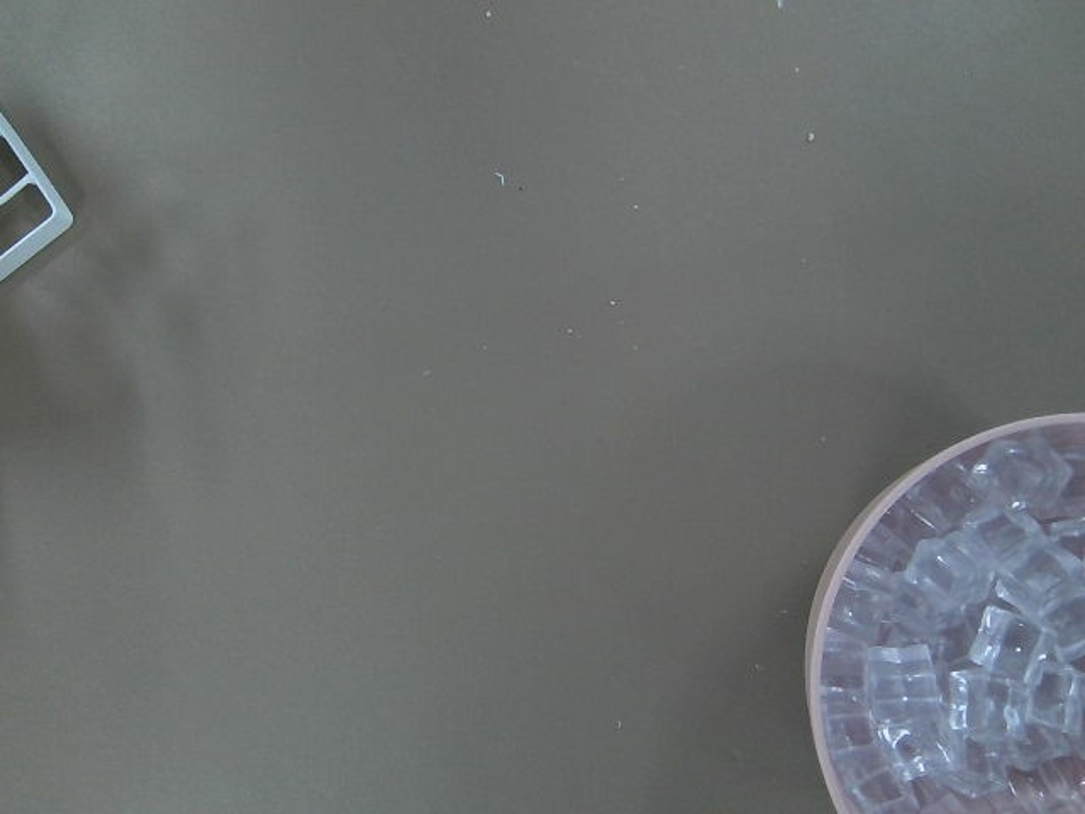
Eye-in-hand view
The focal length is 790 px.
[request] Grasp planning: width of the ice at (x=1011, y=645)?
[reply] For the ice at (x=1011, y=645), the width is 2.6 cm.
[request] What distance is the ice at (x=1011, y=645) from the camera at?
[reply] The distance from the camera to the ice at (x=1011, y=645) comes out to 30.5 cm.
